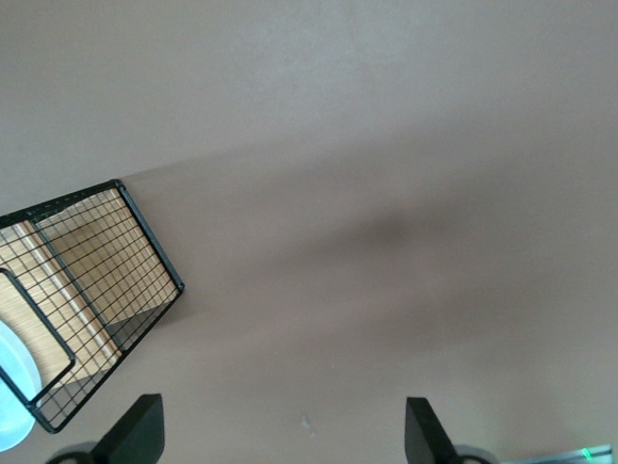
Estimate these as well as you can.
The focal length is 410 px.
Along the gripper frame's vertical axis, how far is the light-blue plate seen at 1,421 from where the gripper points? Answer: 5.2 in down
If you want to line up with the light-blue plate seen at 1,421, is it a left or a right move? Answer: left
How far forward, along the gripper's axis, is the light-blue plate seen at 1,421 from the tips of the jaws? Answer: about 9.2 in
